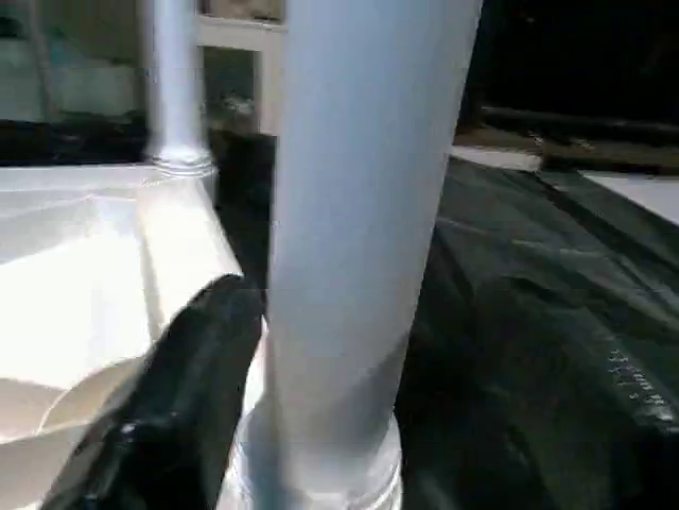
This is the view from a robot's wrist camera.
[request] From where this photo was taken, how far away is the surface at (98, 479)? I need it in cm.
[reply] 4.1 cm.
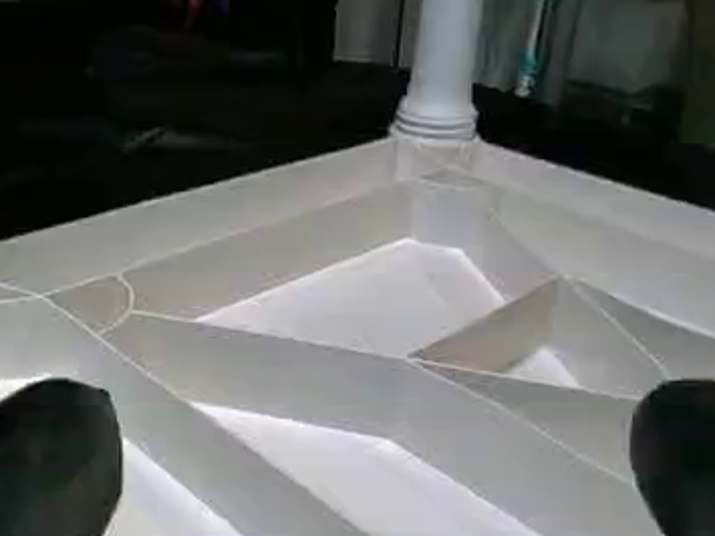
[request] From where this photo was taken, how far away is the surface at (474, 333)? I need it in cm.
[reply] 28.9 cm.
